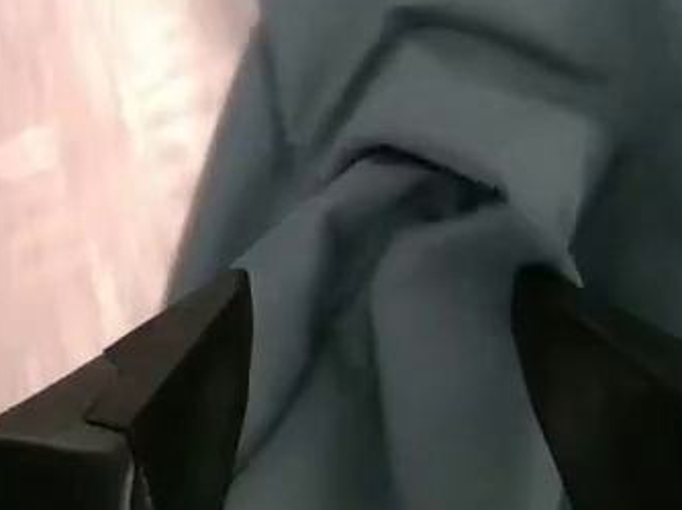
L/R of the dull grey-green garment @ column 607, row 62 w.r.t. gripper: right
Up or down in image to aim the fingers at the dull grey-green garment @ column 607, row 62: up
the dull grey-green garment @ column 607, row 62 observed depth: 13.1 cm
